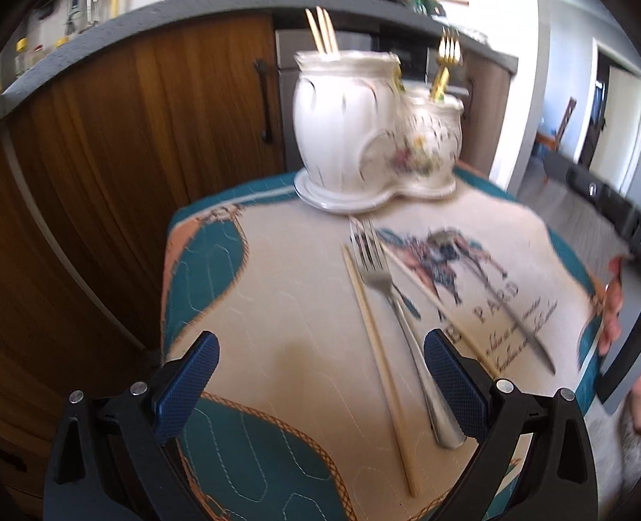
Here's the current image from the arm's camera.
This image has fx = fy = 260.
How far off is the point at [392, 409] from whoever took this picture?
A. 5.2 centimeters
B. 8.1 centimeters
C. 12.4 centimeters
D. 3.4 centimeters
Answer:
C
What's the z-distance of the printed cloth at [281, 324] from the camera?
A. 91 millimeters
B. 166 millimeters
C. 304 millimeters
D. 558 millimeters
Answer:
B
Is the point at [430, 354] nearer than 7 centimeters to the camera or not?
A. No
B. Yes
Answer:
A
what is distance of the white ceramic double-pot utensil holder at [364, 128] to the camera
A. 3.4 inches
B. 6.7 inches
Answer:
B
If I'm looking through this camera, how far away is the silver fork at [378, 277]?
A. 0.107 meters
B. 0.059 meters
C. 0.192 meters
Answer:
C
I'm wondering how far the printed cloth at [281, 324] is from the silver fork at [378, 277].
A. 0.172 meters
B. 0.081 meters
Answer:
B
